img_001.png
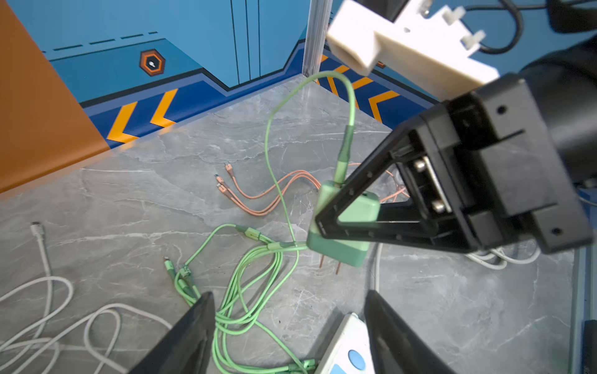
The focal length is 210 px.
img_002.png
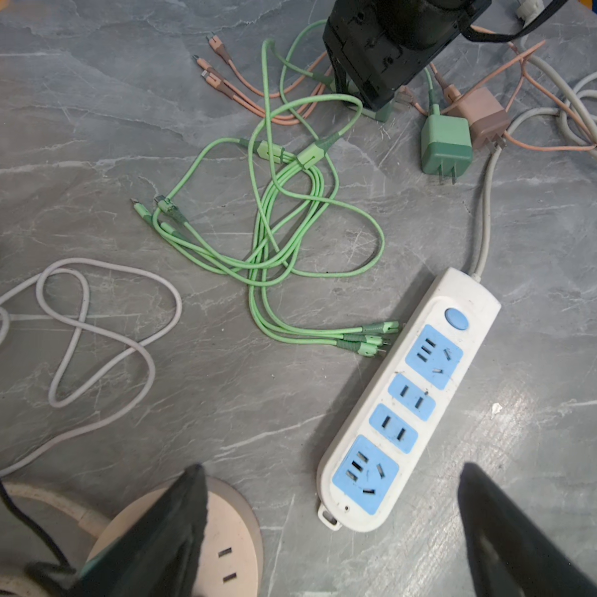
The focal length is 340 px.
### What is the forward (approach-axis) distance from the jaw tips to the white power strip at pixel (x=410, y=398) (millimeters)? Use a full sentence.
Moving straight along its axis, the tool tip reaches the level of the white power strip at pixel (x=410, y=398) after 119 millimeters.

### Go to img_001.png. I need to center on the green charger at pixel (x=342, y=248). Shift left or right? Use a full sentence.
The lateral correction needed for the green charger at pixel (x=342, y=248) is to the right.

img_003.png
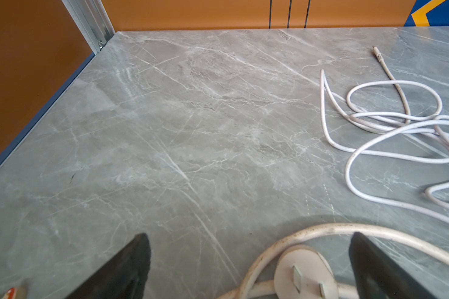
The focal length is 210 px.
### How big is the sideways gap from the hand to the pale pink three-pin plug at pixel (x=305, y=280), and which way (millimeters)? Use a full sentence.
The left-right offset of the pale pink three-pin plug at pixel (x=305, y=280) with respect to the end effector is 32 millimeters right.

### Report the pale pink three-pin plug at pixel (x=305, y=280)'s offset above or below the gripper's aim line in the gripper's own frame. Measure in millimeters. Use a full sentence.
The up/down move of the end effector in its own frame that lines it up with the pale pink three-pin plug at pixel (x=305, y=280) is 38 millimeters down.

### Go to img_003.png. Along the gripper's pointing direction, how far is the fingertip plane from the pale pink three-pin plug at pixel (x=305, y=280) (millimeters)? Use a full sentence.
Measured along the approach axis, the fingertips are short of the pale pink three-pin plug at pixel (x=305, y=280) by 6 millimeters.

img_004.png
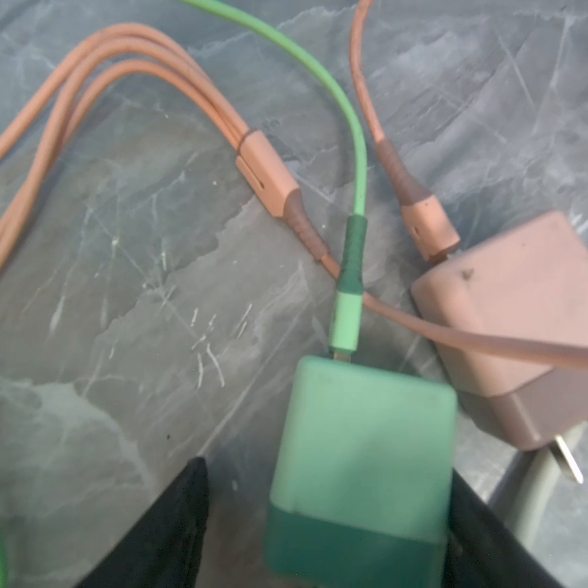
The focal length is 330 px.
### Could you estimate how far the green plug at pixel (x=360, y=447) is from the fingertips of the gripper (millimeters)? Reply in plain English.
Distance from the fingertips to the green plug at pixel (x=360, y=447): 27 millimeters.

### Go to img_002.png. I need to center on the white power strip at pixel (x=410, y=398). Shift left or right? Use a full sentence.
To line up with the white power strip at pixel (x=410, y=398), the gripper must shift right.

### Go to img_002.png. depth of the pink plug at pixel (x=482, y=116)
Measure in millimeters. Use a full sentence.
The picture puts the pink plug at pixel (x=482, y=116) at a depth of 320 millimeters.

